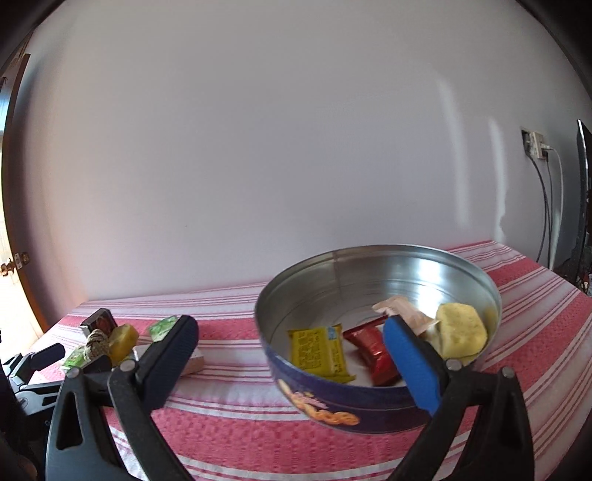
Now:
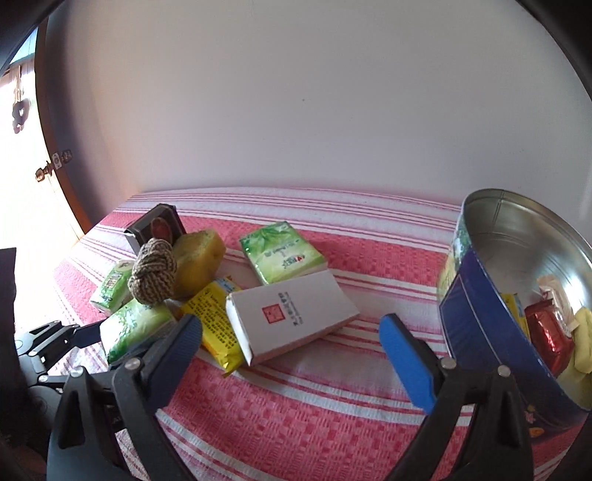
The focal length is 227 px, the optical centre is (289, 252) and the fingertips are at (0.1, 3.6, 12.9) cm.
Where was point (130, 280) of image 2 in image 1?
[85, 355]
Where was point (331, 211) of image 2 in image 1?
[211, 304]
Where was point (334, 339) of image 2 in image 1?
[196, 376]
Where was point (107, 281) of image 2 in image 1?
[70, 356]
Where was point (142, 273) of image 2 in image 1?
[89, 349]
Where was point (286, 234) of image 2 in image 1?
[173, 322]
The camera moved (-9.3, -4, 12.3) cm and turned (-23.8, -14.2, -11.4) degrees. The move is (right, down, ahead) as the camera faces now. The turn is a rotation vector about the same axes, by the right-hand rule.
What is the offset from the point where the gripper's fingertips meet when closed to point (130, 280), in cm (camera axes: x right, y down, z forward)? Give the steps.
Same point in image 1: (85, 355)
Lens distortion: too large to triangulate
Estimated depth ≈ 13.9 cm
Right of the camera ≈ -11.9 cm
Down from the camera ≈ 2.1 cm
Offset = (right, down, depth) − fingertips = (-11.9, 2.1, 13.9) − (0.1, 3.6, 12.9) = (-12.0, -1.5, 1.0) cm
Between the fingers? no
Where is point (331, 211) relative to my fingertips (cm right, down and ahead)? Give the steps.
Same point in image 1: (211, 304)
Lens distortion: too large to triangulate
Estimated depth ≈ 28.2 cm
Right of the camera ≈ 5.4 cm
Down from the camera ≈ -5.3 cm
Offset = (right, down, depth) − fingertips = (5.4, -5.3, 28.2) − (0.1, 3.6, 12.9) = (5.3, -8.9, 15.3) cm
Between the fingers? no
